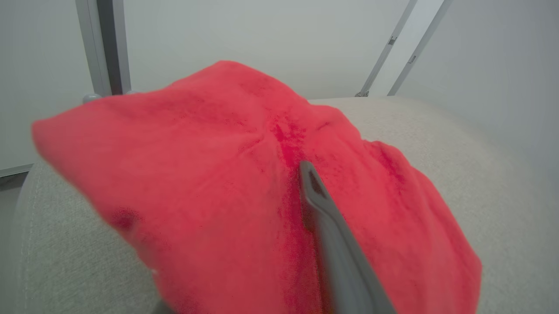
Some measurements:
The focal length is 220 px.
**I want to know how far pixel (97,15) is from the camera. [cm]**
36.1 cm

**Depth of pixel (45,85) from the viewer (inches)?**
14.7 in

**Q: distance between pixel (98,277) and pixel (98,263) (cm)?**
1.1 cm

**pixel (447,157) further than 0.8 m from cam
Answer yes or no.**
No

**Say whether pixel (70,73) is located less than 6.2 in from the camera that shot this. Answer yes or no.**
No

